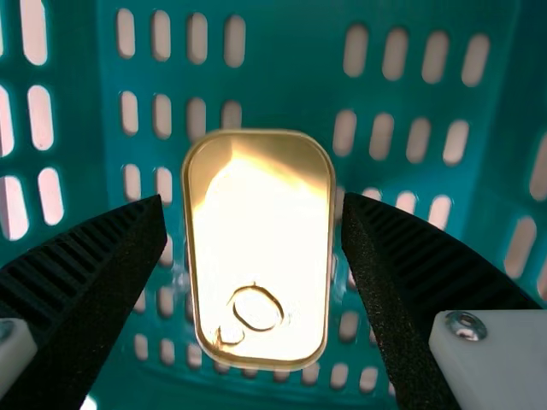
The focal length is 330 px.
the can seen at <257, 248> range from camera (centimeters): 13.4
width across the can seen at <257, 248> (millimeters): 60
